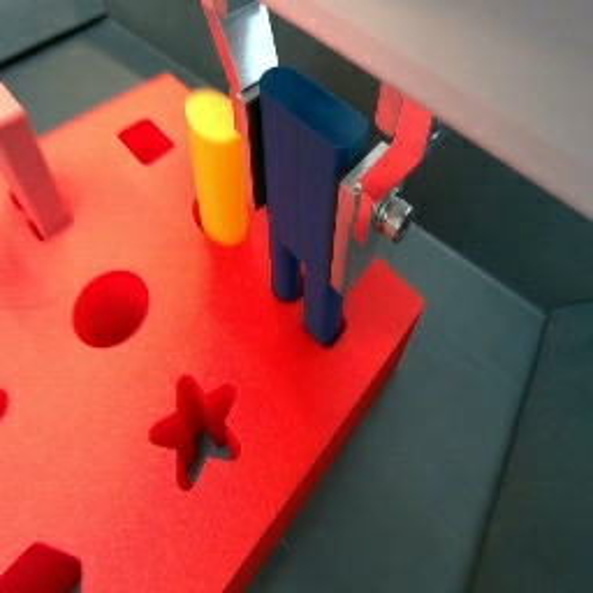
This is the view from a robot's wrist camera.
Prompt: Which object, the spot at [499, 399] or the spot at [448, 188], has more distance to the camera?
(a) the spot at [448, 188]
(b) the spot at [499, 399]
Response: a

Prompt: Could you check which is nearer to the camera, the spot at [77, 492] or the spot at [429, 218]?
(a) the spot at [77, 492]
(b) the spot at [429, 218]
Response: a

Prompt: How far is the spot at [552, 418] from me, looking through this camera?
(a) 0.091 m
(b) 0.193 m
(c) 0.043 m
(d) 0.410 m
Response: b

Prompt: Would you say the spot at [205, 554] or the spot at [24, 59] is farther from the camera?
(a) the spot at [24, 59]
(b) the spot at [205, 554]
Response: a

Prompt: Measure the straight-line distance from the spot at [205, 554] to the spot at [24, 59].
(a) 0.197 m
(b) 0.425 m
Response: b

